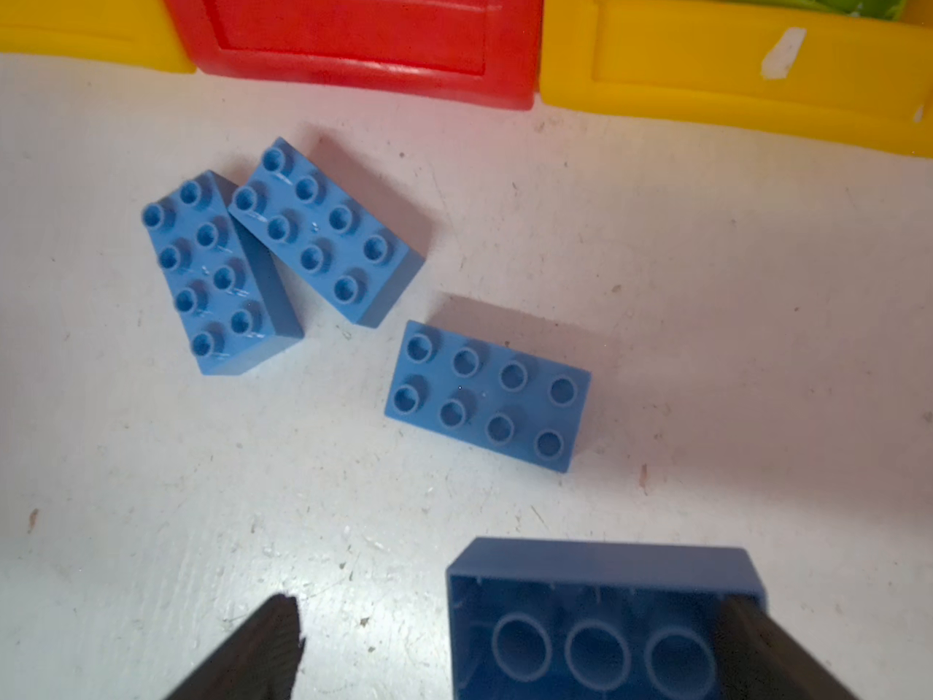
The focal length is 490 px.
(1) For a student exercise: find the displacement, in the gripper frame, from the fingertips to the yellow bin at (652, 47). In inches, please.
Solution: 1.6 in right, 3.8 in up and 3.9 in forward, gripper frame.
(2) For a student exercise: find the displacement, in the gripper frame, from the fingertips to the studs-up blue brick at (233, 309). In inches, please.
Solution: 3.9 in left, 0.8 in up and 3.8 in forward, gripper frame.
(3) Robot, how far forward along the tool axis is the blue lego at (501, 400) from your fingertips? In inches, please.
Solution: Roughly 2.9 in.
